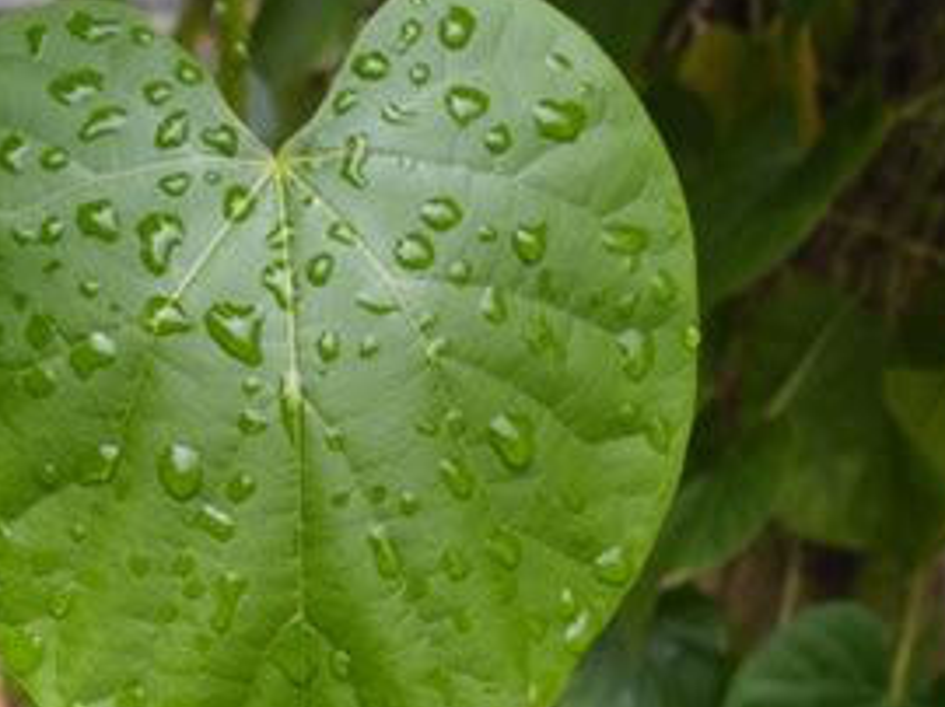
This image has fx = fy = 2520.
[INFO] camera proximity the spot at pixel (362, 250) vs the plant stalk at (908, 638): The spot at pixel (362, 250)
[INFO] the spot at pixel (488, 477) / the plant stalk at (908, 638) distance: 180 millimetres
[INFO] depth to the spot at pixel (642, 698): 466 millimetres
[INFO] depth reading for the spot at pixel (257, 477): 299 millimetres
